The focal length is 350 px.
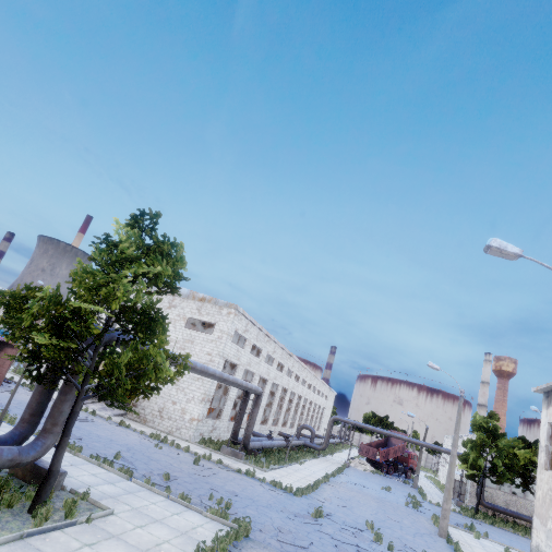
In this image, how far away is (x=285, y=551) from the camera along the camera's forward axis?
37.0ft

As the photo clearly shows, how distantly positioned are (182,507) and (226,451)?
12.9 metres

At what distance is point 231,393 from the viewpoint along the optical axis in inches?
1240

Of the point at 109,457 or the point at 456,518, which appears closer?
the point at 109,457

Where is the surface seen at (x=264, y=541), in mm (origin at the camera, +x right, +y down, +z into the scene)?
(-408, 9361, 11573)

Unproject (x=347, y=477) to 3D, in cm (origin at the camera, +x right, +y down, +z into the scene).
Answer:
(690, 1963, 3230)

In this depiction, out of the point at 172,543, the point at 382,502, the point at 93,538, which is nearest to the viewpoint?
the point at 93,538

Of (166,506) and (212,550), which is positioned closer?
(212,550)

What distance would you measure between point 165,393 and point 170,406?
1.25 m

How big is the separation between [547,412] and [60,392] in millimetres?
24862

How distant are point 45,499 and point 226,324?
67.4 ft

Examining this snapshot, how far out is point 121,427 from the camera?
2393 centimetres

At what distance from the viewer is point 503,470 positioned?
102 feet

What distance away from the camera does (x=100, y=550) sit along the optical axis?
8.20 meters

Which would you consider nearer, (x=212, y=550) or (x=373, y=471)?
(x=212, y=550)

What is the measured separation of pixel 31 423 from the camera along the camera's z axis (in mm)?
10943

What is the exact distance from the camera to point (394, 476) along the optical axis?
4631 centimetres

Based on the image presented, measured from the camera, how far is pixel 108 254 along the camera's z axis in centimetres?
1110

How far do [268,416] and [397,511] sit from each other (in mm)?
21023

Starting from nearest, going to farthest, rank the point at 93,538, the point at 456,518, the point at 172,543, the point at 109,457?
1. the point at 93,538
2. the point at 172,543
3. the point at 109,457
4. the point at 456,518

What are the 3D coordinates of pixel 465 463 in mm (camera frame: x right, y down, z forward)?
(19112, 19069, 33656)

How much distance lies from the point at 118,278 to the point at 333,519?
15.7 metres

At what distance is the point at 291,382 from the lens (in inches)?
1910
